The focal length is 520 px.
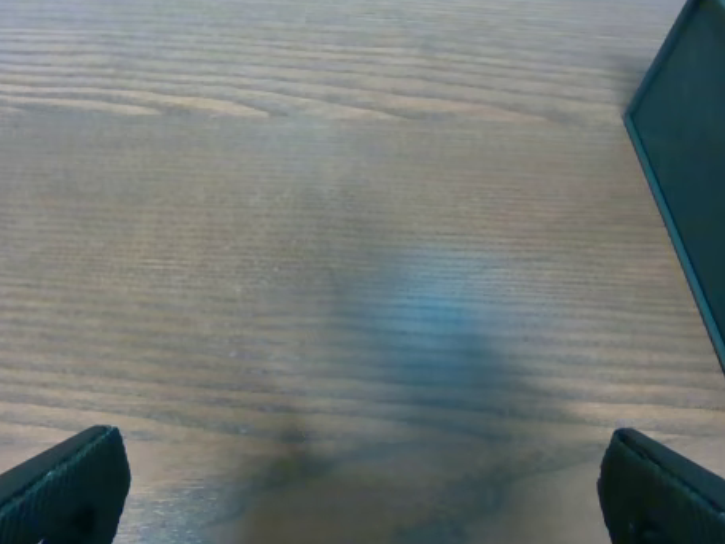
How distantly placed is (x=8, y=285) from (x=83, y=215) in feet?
0.148

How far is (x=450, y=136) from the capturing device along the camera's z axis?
0.285 m

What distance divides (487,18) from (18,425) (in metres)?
0.354

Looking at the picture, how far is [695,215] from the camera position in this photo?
0.234 m

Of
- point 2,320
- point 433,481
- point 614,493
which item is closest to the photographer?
point 614,493

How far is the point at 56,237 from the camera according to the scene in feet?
0.780

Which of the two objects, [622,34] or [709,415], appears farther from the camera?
[622,34]

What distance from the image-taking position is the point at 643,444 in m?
0.085

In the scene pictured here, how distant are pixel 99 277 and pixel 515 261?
188mm

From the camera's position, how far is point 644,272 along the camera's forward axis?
23.9 centimetres

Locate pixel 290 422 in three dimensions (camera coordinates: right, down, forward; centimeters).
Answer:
(-2.7, 5.7, 19.5)

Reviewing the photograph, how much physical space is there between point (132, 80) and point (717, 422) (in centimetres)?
33.9

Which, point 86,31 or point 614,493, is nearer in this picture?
point 614,493

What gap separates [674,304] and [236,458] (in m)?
0.198

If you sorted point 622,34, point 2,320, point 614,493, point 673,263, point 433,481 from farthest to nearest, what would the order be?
point 622,34 → point 673,263 → point 2,320 → point 433,481 → point 614,493

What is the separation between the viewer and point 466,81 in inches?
12.29

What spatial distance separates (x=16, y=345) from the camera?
20.8cm

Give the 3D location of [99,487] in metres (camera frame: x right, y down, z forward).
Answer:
(-0.045, 0.037, 0.087)

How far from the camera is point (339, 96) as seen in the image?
300 millimetres

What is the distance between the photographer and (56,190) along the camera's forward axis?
0.254 metres

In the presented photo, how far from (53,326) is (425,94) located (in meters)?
0.228

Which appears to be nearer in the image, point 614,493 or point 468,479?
point 614,493

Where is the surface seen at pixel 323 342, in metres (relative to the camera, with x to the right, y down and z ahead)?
(-0.016, 0.029, 0.214)
